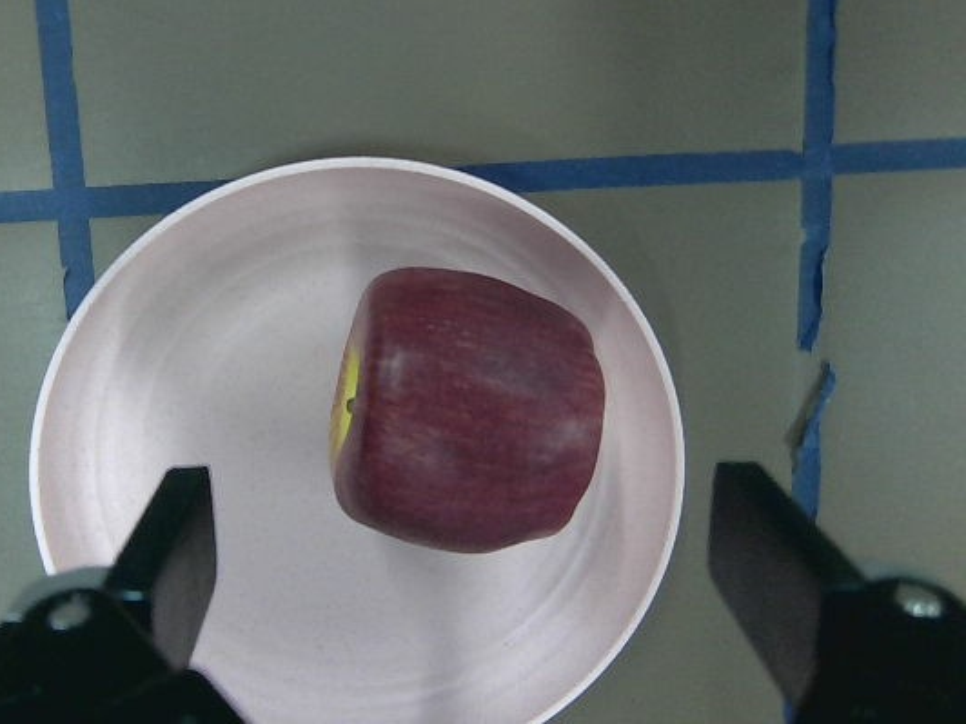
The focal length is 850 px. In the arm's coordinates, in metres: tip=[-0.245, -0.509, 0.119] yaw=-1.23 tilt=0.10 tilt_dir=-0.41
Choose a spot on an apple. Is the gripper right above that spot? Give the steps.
Apple: at (467, 405)
Going straight down, the gripper lands at: (441, 426)
Gap right in the picture ~ 0.006 m
Gap up in the picture ~ 0.004 m
Picture right, in the arm's axes = (cos(yaw), sin(yaw)) = (cos(-1.23), sin(-1.23)) = (0.334, -0.942)
Picture up, in the arm's axes = (-sin(yaw), cos(yaw)) = (0.942, 0.334)
Move = gap right * picture right + gap up * picture up = 0.006 * (0.334, -0.942) + 0.004 * (0.942, 0.334) = (0.006, -0.004) m
Goal = tip + move = (-0.245, -0.509) + (0.006, -0.004) = (-0.239, -0.513) m
Distance to move = sqrt(0.006**2 + (-0.004)**2) = 0.007 m
Lined up (within 0.02 m)? 0.007 < 0.02, so yes
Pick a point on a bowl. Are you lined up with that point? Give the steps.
Bowl: at (197, 356)
Going straight down, the gripper lands at: (441, 426)
Gap right in the picture ~ -0.071 m
Gap up in the picture ~ 0.003 m
Picture right, in the arm's axes = (cos(yaw), sin(yaw)) = (cos(-1.23), sin(-1.23)) = (0.334, -0.942)
Picture up, in the arm's axes = (-sin(yaw), cos(yaw)) = (0.942, 0.334)
Move = gap right * picture right + gap up * picture up = -0.071 * (0.334, -0.942) + 0.003 * (0.942, 0.334) = (-0.021, 0.068) m
Goal = tip + move = (-0.245, -0.509) + (-0.021, 0.068) = (-0.266, -0.441) m
Distance to move = sqrt((-0.021)**2 + 0.068**2) = 0.071 m
Lined up (within 0.02 m)? 0.071 >= 0.02, so no
